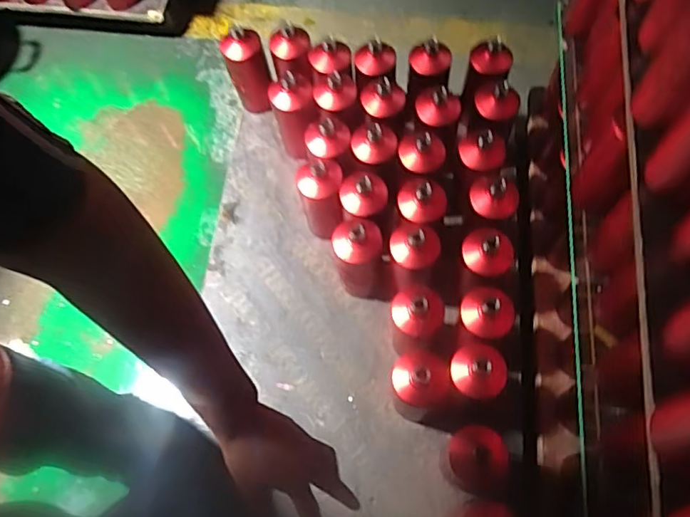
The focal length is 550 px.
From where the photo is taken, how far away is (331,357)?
1.01 meters

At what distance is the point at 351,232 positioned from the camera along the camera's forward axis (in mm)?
885

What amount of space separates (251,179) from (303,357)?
40.1cm

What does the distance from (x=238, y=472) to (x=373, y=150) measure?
63.2 cm

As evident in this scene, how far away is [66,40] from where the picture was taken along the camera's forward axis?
1397 millimetres

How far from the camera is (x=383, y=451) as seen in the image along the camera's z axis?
0.94 metres

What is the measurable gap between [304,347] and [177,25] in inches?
36.07

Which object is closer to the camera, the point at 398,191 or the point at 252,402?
the point at 252,402

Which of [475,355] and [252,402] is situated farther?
[475,355]

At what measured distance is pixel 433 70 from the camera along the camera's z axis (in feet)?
3.42

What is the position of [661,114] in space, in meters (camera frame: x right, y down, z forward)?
(0.338, -0.154, 0.576)

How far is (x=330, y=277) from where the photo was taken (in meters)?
1.06

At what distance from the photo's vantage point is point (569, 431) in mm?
899

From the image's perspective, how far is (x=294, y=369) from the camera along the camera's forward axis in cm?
100.2

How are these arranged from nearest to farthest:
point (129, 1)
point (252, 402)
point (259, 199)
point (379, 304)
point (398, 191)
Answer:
point (252, 402), point (398, 191), point (379, 304), point (259, 199), point (129, 1)

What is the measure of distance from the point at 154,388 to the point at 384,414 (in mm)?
522

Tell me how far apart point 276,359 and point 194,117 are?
0.69 metres

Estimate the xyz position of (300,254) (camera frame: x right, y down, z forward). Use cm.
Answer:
(-8.8, -0.8, 109.8)

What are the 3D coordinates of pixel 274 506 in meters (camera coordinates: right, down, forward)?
(-0.114, 0.406, 0.904)

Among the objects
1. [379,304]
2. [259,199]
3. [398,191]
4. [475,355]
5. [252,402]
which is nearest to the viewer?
[252,402]

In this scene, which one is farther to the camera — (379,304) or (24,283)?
(24,283)

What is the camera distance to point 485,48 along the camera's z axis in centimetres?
100.5

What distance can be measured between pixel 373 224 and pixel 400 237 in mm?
51
